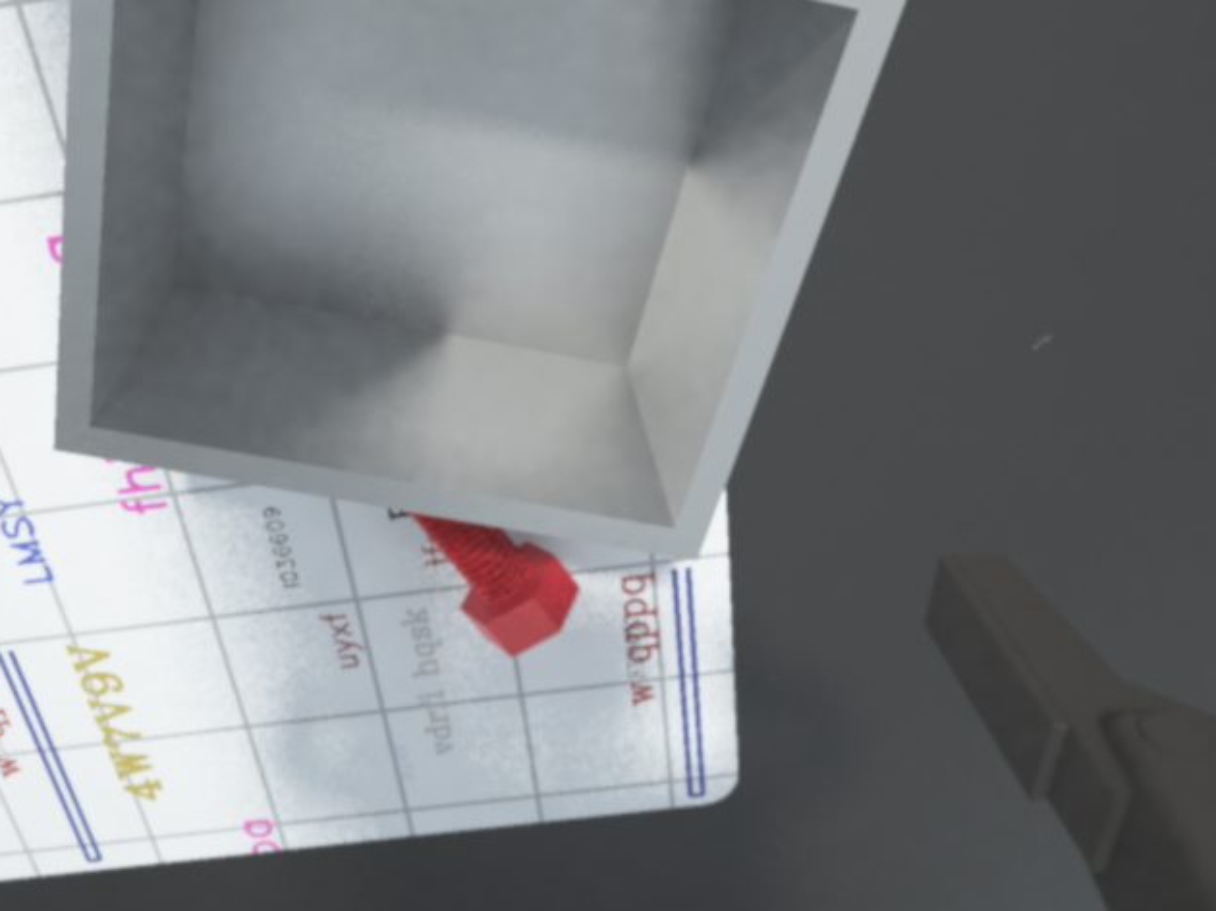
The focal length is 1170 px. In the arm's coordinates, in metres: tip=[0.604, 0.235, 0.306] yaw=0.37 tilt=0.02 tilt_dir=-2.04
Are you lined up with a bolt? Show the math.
Bolt: at (504, 583)
Spot straight below the gripper: (451, 123)
Error right in the picture ≈ 0.016 m
Error up in the picture ≈ -0.134 m
Picture right, in the arm's axes = (cos(yaw), sin(yaw)) = (cos(0.37), sin(0.37)) = (0.932, 0.362)
Picture up, in the arm's axes = (-sin(yaw), cos(yaw)) = (-0.362, 0.932)
Move = error right · picture right + error up · picture up = 0.016 · (0.932, 0.362) + (-0.134) · (-0.362, 0.932) = (0.063, -0.119) m
Target = tip + move = (0.604, 0.235) + (0.063, -0.119) = (0.667, 0.116) m
Distance to move = √(0.063² + (-0.119)²) = 0.135 m
Lined up (within 0.02 m)? 0.135 ≥ 0.02, so no
